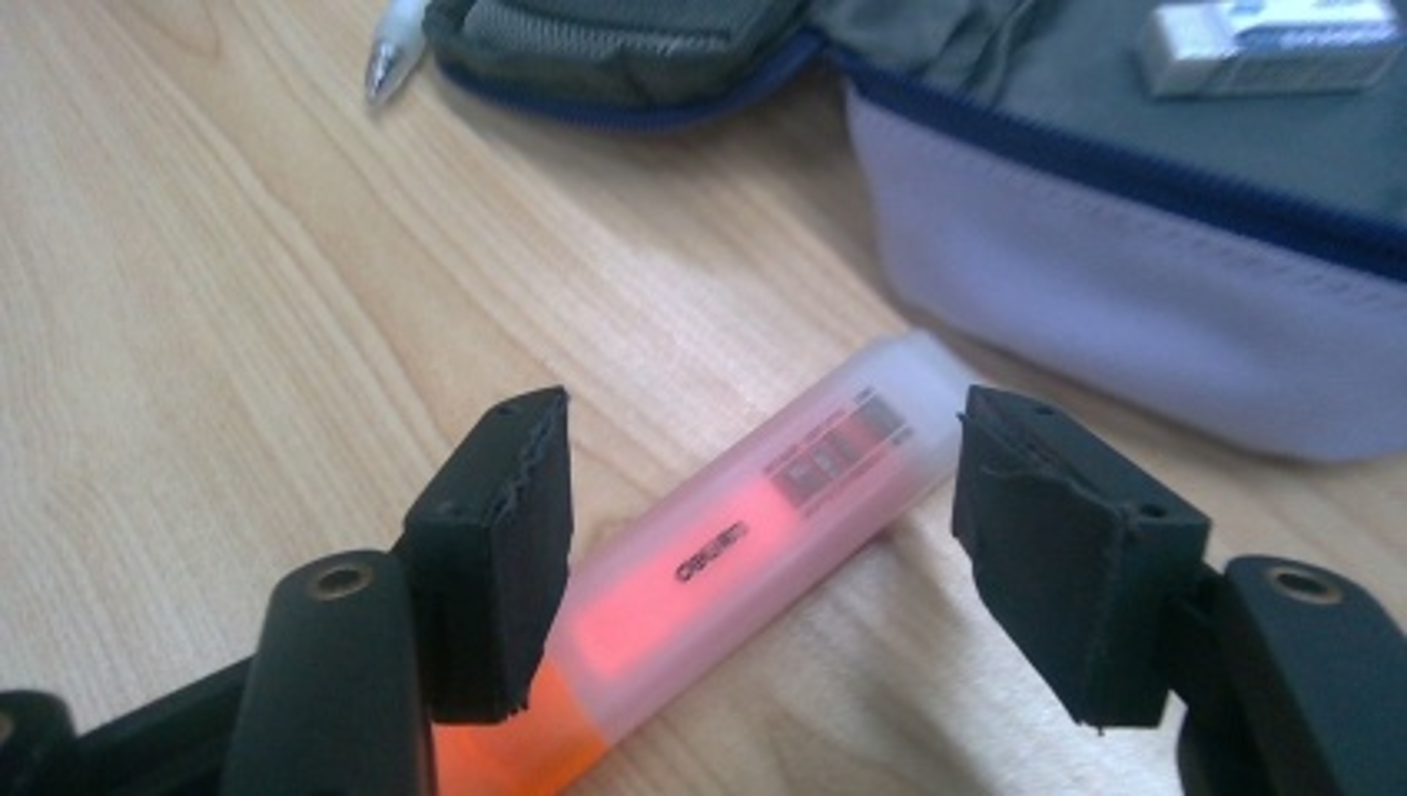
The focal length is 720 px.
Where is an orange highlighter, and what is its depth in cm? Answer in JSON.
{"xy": [695, 575], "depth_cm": 10.8}
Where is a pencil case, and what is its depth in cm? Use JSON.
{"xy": [1149, 240], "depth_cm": 10.6}
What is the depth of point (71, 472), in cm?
13.5
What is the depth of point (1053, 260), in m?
0.12
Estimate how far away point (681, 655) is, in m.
0.10
